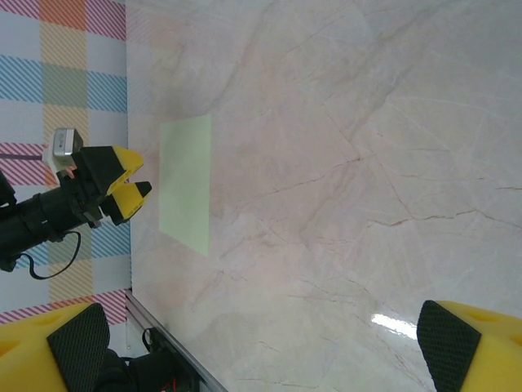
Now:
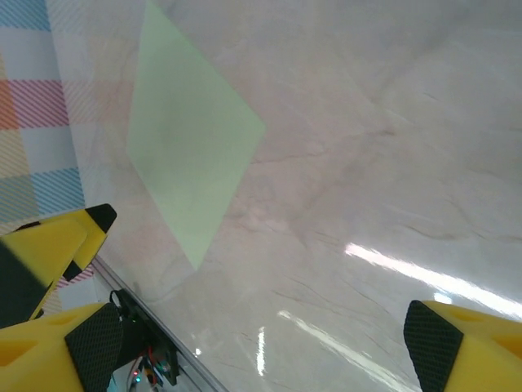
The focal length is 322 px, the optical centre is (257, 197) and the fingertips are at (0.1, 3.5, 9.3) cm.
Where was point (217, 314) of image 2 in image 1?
[240, 328]
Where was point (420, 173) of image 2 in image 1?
[378, 183]
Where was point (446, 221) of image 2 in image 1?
[395, 213]
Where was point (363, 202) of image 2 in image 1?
[346, 208]
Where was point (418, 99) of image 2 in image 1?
[373, 137]
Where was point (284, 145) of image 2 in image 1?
[295, 177]
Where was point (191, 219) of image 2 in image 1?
[224, 245]
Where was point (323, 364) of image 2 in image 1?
[324, 351]
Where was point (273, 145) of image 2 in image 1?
[288, 177]
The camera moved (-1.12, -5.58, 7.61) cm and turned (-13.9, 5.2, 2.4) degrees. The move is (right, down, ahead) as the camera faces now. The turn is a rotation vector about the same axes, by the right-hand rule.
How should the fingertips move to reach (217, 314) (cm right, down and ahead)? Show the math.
Match in image 1: (240, 328)
Lens distortion: small
Corrected for the turn = (240, 328) rotated by (13.9, -5.2, -2.4) degrees = (216, 245)
Disparity in y = 245 - 314 = -69 px
Pixels from centre = 245 - 197 = 48 px
Depth = (focal length * move down - pixels from centre * move ahead) / disparity = (322 * (-5.58) - 48 * 7.61) / (-69) = (-1796.76 - 365.28) / (-69) = -2162.04 / (-69) = 31.3 cm
Right of the camera = (x - centre x) * depth / focal length = (217 - 257) * 31.3 / 322 = -3.9 cm
Down from the camera = (y - centre y) * depth / focal length = (314 - 197) * 31.3 / 322 = 11.4 cm
Offset = (right, down, depth) - fingertips = (-3.9, 11.4, 31.3) - (0.1, 3.5, 9.3) = (-4.0, 7.9, 22.0) cm
Between the fingers? no
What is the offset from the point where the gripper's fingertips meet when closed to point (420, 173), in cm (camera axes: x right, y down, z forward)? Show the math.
Match in image 1: (378, 183)
Lens distortion: small
Corrected for the turn = (378, 183) rotated by (13.9, -5.2, -2.4) degrees = (348, 99)
Disparity in y = 99 - 173 = -74 px
Pixels from centre = 99 - 197 = -98 px
Depth = (focal length * move down - pixels from centre * move ahead) / disparity = (322 * (-5.58) - (-98) * 7.61) / (-74) = (-1796.76 - (-745.78)) / (-74) = -1050.98 / (-74) = 14.2 cm
Right of the camera = (x - centre x) * depth / focal length = (420 - 257) * 14.2 / 322 = 7.2 cm
Down from the camera = (y - centre y) * depth / focal length = (173 - 197) * 14.2 / 322 = -1.1 cm
Offset = (right, down, depth) - fingertips = (7.2, -1.1, 14.2) - (0.1, 3.5, 9.3) = (7.1, -4.6, 4.9) cm
Between the fingers? no
